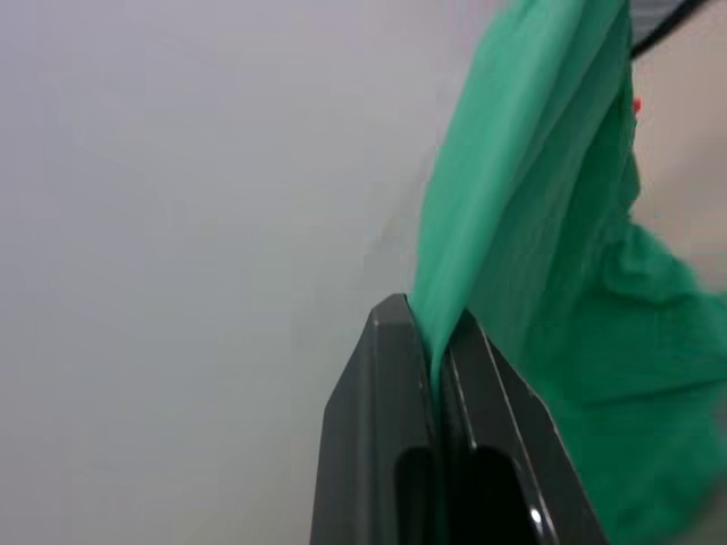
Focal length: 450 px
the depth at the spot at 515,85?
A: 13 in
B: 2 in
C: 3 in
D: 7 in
C
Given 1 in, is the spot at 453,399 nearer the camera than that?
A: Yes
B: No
B
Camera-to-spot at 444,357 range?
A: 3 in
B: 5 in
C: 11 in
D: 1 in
A
